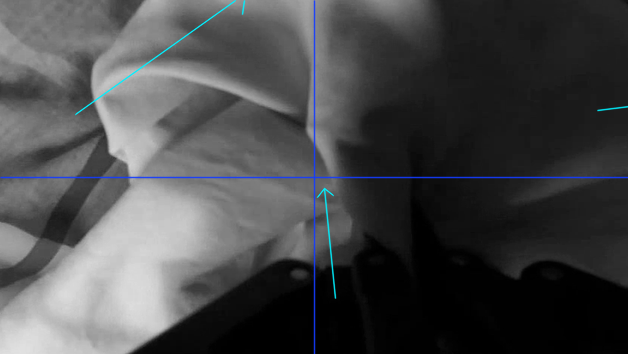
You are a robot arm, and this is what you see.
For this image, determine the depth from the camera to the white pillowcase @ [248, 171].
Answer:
About 15.4 centimetres.
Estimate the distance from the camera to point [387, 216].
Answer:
Depth: 13.8 centimetres.
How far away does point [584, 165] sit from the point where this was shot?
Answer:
It's about 16.5 centimetres away.
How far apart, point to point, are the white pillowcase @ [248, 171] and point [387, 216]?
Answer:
My estimate is 4.2 centimetres.
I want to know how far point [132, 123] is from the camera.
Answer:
17.1 centimetres or so.
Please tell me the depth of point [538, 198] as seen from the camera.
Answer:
About 16.4 centimetres from the camera.
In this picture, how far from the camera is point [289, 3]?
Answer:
The camera is 14.9 centimetres from point [289, 3].
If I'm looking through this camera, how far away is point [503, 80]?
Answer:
16.2 centimetres from the camera.
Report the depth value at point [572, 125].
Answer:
Depth: 16.6 centimetres.
